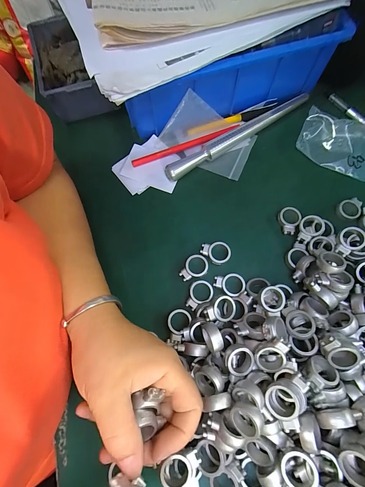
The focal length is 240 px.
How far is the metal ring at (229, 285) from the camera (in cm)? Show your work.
Endpoints: (213, 284), (245, 284)
Actual size: about 3.6 cm
Size in the image = 245 - 213 = 32 px
Depth = focal length * actual size / size in the image = 240 * 3.6 / 32 = 27.0 cm
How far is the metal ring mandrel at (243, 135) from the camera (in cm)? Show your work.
Endpoints: (166, 176), (308, 97)
Actual size: about 22.1 cm
Size in the image = sqrt((308 - 166)^2 + (176 - 97)^2) = 162 px
Depth = focal length * actual size / size in the image = 240 * 22.1 / 162 = 32.7 cm
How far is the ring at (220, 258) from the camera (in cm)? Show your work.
Endpoints: (200, 252), (231, 252)
Actual size: about 3.6 cm
Size in the image = 231 - 200 = 31 px
Depth = focal length * actual size / size in the image = 240 * 3.6 / 31 = 27.9 cm
